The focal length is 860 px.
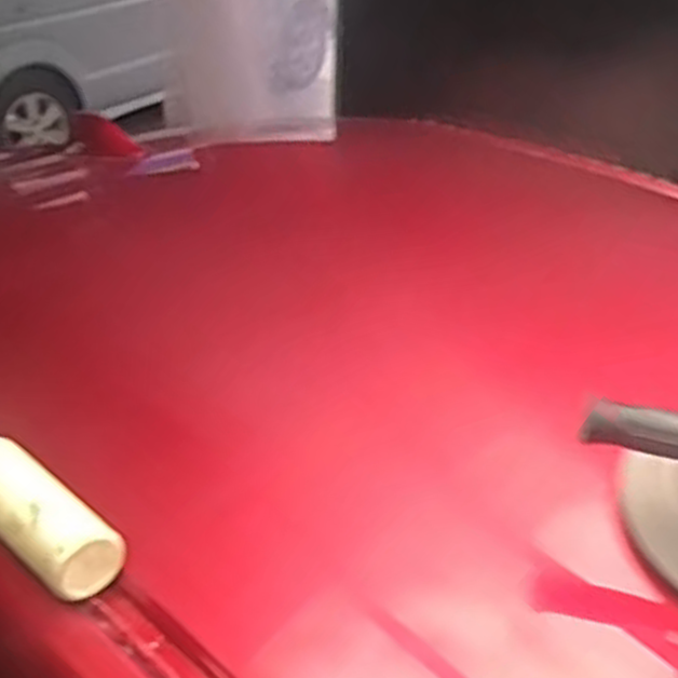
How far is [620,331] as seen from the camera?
1.240m

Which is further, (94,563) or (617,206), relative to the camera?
(617,206)

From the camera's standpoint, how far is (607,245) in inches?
51.01

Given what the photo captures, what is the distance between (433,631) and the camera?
1.794 feet

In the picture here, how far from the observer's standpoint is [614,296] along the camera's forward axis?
50.45 inches

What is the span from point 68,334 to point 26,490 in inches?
21.69

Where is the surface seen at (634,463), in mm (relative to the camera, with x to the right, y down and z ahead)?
(227, 96, 649)

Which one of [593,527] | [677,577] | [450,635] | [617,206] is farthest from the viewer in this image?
[617,206]

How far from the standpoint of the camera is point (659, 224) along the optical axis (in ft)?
4.066

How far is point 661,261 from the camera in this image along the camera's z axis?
1224 mm

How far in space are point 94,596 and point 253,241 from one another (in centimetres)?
81.6

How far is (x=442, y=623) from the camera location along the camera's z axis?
553 millimetres

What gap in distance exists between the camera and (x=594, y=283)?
1.311 m

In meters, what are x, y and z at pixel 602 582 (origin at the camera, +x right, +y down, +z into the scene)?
(0.214, 0.197, 0.673)

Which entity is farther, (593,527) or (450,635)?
(593,527)

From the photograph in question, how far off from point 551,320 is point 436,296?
18.1cm

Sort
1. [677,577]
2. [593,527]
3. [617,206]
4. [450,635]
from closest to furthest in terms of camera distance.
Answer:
[450,635]
[677,577]
[593,527]
[617,206]

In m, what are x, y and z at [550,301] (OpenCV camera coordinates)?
(0.320, -0.055, 1.303)

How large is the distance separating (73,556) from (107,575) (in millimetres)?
33

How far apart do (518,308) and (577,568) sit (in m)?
0.683

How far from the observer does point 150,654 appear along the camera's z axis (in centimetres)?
56.7

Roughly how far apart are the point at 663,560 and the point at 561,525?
88mm
